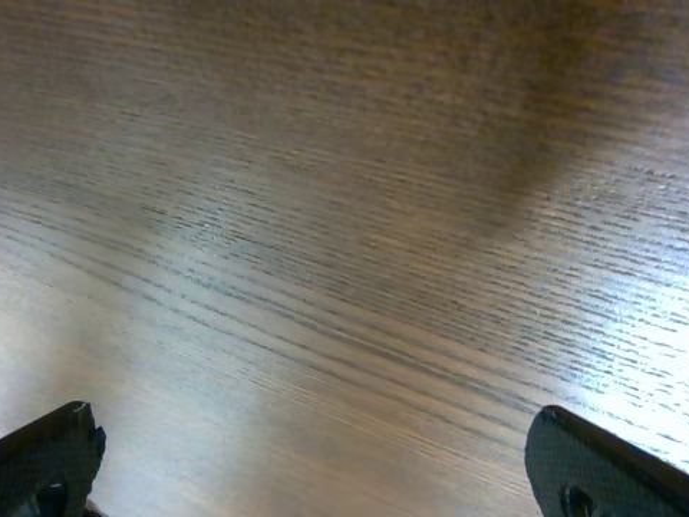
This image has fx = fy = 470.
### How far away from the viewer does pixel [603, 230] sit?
approx. 106 mm

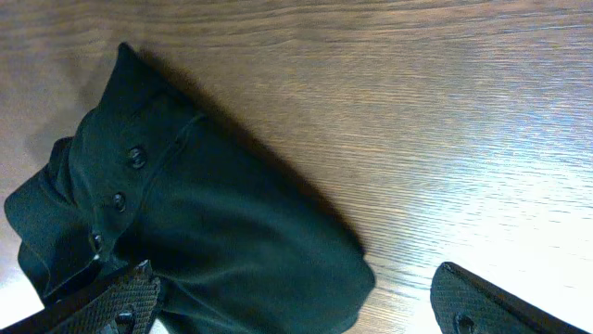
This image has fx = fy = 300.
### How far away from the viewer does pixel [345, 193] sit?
approx. 198 mm

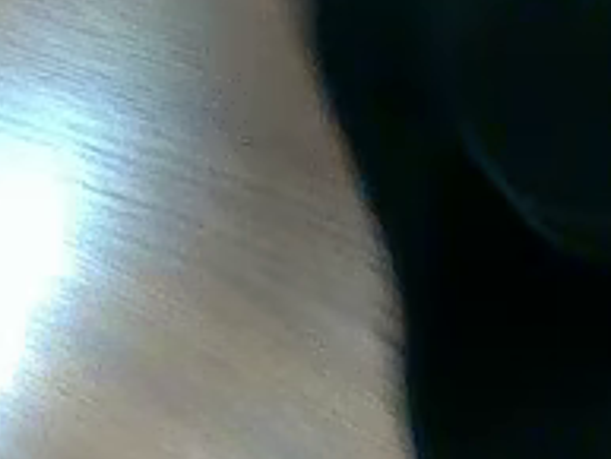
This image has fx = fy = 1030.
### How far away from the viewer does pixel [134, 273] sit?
approx. 293 mm

